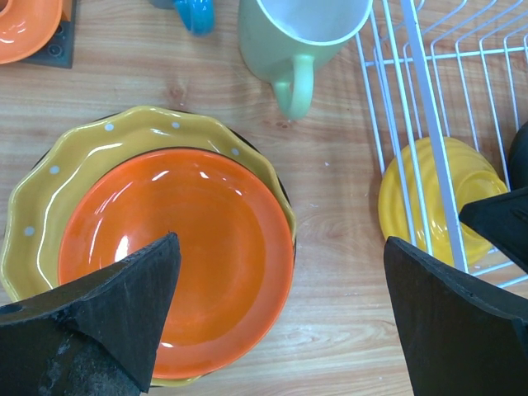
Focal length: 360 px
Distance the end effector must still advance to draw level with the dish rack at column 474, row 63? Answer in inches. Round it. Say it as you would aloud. eleven inches
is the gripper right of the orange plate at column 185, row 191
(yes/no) yes
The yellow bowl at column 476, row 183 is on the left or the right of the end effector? right
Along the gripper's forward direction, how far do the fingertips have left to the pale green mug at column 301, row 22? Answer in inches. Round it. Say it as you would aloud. nine inches
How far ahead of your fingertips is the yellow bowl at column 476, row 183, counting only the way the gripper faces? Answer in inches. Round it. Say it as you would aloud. four inches
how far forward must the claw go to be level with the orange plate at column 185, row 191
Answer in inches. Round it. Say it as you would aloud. three inches
